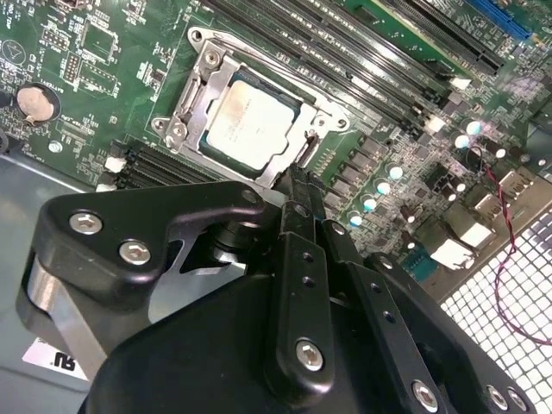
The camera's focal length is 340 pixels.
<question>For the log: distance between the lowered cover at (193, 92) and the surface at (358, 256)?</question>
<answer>Approximately 5 in.</answer>
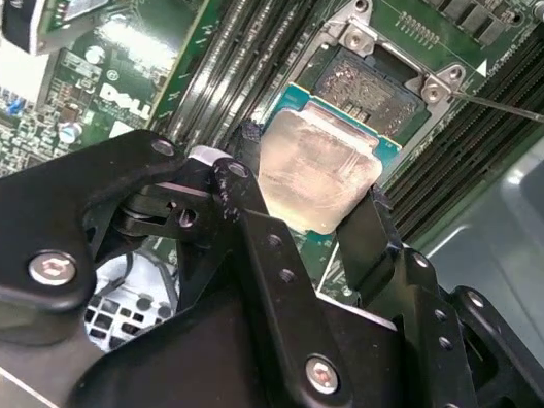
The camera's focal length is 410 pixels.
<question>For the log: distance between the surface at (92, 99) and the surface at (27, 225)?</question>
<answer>Approximately 6 in.</answer>
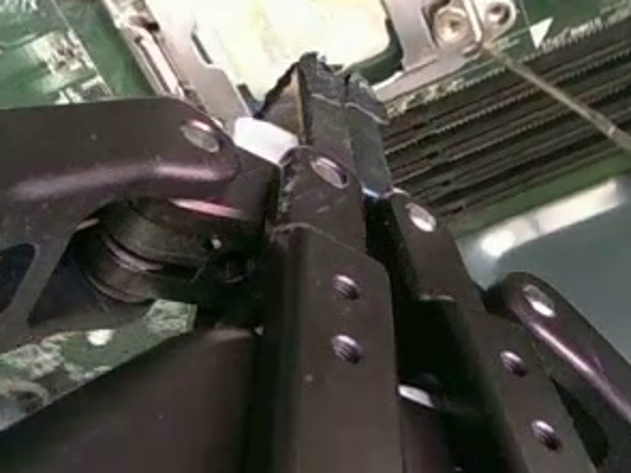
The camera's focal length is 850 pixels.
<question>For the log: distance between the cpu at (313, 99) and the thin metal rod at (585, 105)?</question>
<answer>Approximately 5 in.</answer>
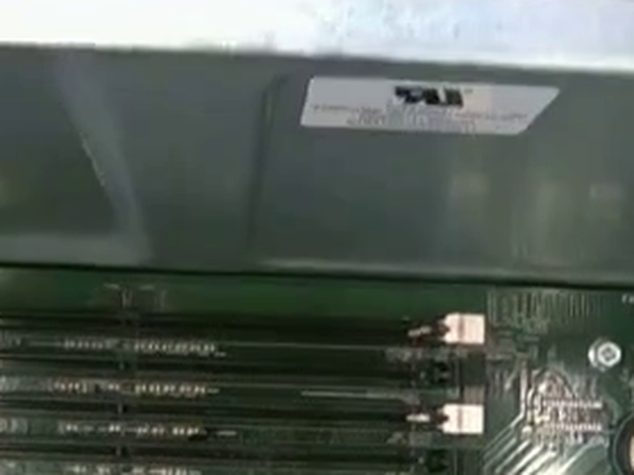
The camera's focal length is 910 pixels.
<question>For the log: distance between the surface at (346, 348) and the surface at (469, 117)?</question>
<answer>Approximately 4 in.</answer>
